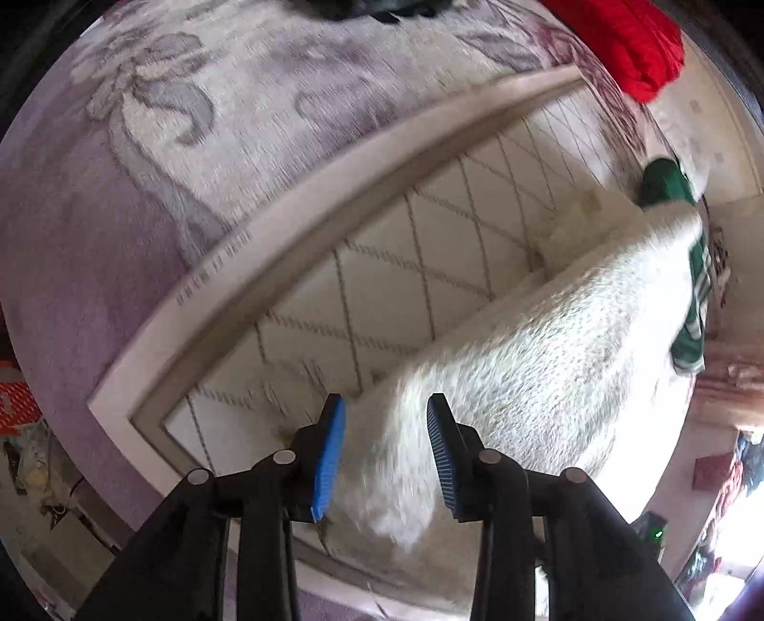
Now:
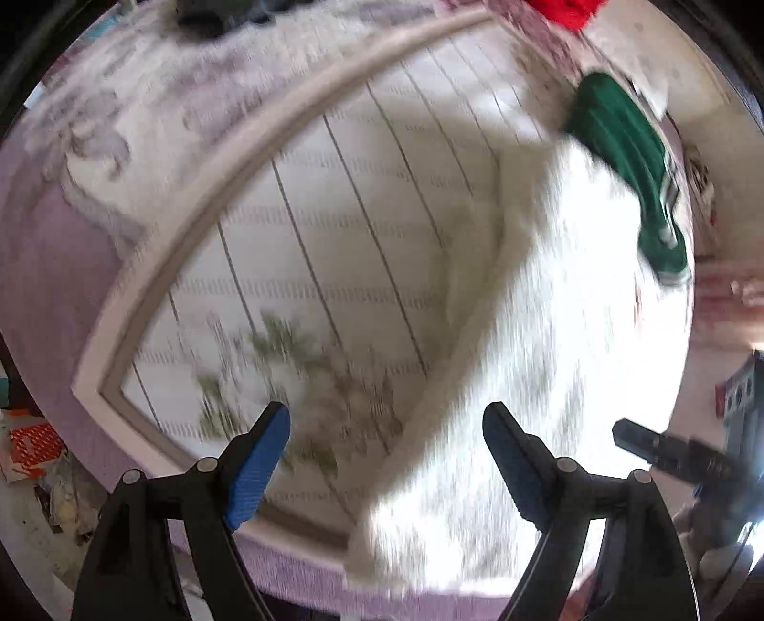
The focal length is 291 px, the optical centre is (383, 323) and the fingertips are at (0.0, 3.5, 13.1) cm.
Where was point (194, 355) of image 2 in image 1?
[279, 404]
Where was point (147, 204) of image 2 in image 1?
[235, 193]
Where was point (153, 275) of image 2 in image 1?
[235, 291]
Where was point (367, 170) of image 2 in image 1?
[494, 230]
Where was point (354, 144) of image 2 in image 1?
[484, 196]
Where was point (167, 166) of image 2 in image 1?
[269, 152]
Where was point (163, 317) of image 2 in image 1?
[242, 349]
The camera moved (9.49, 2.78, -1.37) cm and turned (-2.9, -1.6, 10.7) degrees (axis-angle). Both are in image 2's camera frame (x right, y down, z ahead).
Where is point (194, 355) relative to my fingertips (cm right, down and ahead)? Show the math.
Same point in image 1: (279, 404)
Lens distortion: too large to triangulate
Depth by eye ≈ 18.9 cm
Right of the camera ≈ -14.5 cm
Down from the camera ≈ 2.4 cm
From the fingertips = (right, down, depth) − fingertips = (-14.5, 2.4, 18.9) − (0.0, 3.5, 13.1) = (-14.5, -1.1, 5.8) cm
Would closing now pinch that exact spot? no
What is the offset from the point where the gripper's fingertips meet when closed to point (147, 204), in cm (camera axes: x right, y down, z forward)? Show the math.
Same point in image 1: (235, 193)
Lens distortion: too large to triangulate
Depth by eye ≈ 17.4 cm
Right of the camera ≈ -20.4 cm
Down from the camera ≈ -10.3 cm
From the fingertips = (right, down, depth) − fingertips = (-20.4, -10.3, 17.4) − (0.0, 3.5, 13.1) = (-20.4, -13.8, 4.3) cm
Would closing now pinch that exact spot? no
